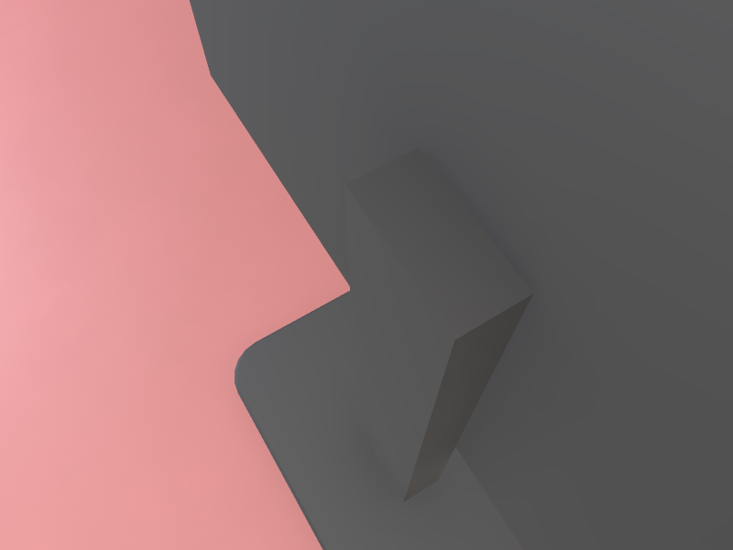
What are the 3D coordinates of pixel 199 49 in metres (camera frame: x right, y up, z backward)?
(-0.141, 0.189, -0.592)

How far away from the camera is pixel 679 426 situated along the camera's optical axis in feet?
0.51

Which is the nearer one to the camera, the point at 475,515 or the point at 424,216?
the point at 424,216

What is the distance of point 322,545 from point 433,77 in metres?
0.32

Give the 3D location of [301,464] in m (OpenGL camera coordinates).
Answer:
(-0.040, -0.116, -0.431)

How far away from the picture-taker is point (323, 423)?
443mm

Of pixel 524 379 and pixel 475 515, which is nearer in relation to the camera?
pixel 524 379

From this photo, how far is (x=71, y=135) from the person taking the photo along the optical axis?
55.3 cm

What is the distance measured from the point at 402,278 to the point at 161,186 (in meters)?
0.38

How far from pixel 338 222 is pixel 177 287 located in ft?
0.64

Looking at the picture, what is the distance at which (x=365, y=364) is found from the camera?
31.1 centimetres

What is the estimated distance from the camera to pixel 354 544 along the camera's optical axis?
41.1 centimetres

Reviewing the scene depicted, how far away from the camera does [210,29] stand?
392 millimetres

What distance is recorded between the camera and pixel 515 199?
172 millimetres

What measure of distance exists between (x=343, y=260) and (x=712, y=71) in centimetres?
28.2

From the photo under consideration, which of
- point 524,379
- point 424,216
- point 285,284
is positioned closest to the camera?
point 424,216

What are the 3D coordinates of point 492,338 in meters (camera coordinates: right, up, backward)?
(0.036, -0.018, -0.201)

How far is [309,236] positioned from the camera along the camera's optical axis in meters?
0.51

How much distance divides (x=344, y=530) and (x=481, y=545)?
8.1 cm

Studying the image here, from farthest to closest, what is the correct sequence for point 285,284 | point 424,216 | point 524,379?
1. point 285,284
2. point 524,379
3. point 424,216

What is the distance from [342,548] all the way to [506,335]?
0.25 meters

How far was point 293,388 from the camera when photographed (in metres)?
0.45
